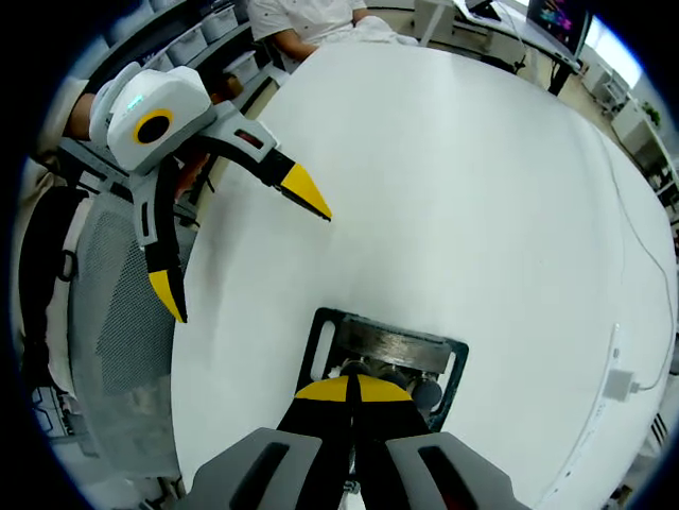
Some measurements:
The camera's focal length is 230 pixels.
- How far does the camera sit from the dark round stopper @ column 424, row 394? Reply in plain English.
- Around 0.113 m.
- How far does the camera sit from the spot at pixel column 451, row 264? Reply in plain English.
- Around 0.187 m.
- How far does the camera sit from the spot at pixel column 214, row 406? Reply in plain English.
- Around 0.190 m.
